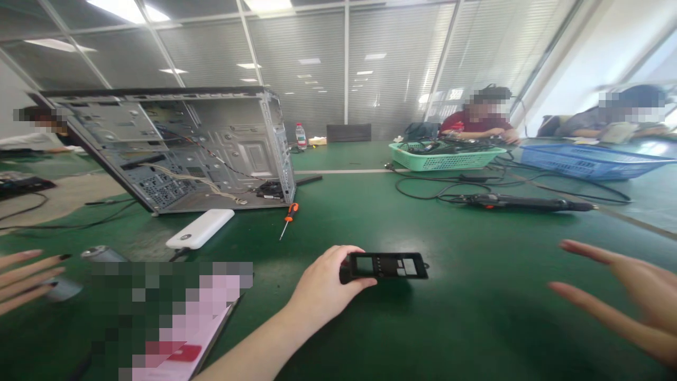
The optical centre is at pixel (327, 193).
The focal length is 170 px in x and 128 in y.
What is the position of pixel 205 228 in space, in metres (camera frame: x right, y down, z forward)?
(-0.284, 0.108, 0.390)

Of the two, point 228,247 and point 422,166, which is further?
point 422,166

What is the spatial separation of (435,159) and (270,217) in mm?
671

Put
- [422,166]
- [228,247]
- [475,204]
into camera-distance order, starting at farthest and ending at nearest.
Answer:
[422,166] → [475,204] → [228,247]

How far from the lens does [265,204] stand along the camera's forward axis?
1.694ft

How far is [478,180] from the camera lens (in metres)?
0.604

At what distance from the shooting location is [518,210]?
42.0 centimetres

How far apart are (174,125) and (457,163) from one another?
38.81 inches

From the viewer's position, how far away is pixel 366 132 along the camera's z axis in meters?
1.766

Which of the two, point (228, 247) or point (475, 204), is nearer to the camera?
point (228, 247)

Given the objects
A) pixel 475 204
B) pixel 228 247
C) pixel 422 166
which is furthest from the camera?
pixel 422 166

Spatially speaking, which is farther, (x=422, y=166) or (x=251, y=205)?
(x=422, y=166)

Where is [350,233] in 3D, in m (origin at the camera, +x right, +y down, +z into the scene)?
(0.049, 0.119, 0.370)

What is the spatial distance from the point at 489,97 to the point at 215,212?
6.932ft

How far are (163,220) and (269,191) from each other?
31.2 centimetres

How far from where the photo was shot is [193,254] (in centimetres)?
33.8

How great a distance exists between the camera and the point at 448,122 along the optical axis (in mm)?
1479

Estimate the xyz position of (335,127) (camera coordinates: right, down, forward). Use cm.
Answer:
(7.5, -90.8, 176.1)

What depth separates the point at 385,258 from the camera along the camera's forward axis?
28.0 centimetres

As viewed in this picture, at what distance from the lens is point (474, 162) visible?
2.301 feet

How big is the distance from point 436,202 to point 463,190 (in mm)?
150

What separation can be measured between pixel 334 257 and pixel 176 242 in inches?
13.18

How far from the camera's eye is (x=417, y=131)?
1.185 meters
